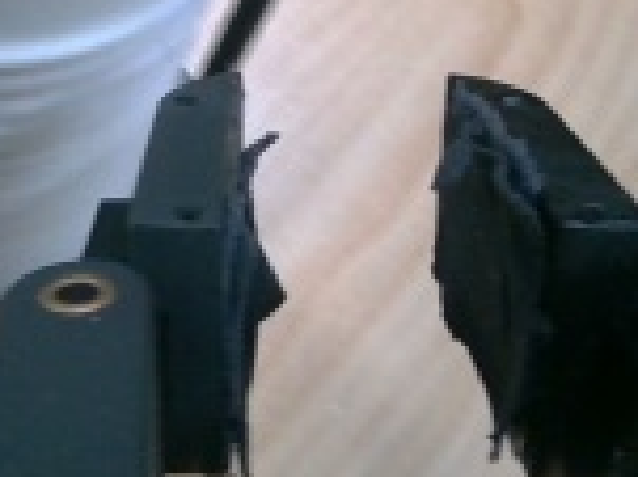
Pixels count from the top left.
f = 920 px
[request] Tell me the distance from the viewpoint to the surface at column 559, row 69. Measure in cm. Roughly is fine. Say it as you would aloud.
[reply] twenty-seven centimetres
[request] The surface at column 526, row 339 and the surface at column 280, row 339: how much farther off is the second one? Measure in cm. Roughly is fine. Say it as you would aloud.
[reply] twelve centimetres
[request] Need the closer of the surface at column 314, row 348 and the surface at column 458, row 14 to the camera.
[reply] the surface at column 314, row 348
[request] How far back from the surface at column 2, row 65 is the surface at column 475, row 474 along the optical axis? Measure in cm. Roughly is fine. Say it as you would aloud.
[reply] ten centimetres
[request] what is distance between the surface at column 2, row 65 and the surface at column 314, row 348
Measure in cm. Roughly is fine. Say it as you would aloud.
[reply] twelve centimetres
